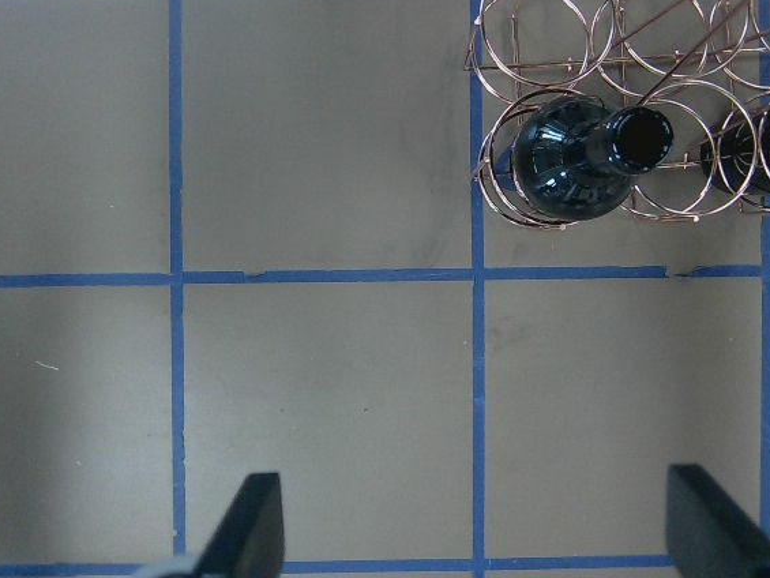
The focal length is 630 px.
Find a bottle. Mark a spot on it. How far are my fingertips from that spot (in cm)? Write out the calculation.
Where the fingertips would meet: at (470, 484), depth ≈ 16.0 cm
Bottle: at (581, 151), depth ≈ 31.4 cm
Ahead = object depth - fingertip depth = 31.4 - 16.0 = 15.4 cm
Right of the fingertips ≈ 6.5 cm
Down from the fingertips ≈ -10.8 cm
Straight-line distance = sqrt(ahead^2 + right^2 + down^2) = sqrt(15.4^2 + 6.5^2 + (-10.8)^2) = 19.9 cm
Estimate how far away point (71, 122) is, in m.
0.508
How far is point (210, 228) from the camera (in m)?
0.511
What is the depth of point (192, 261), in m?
0.511
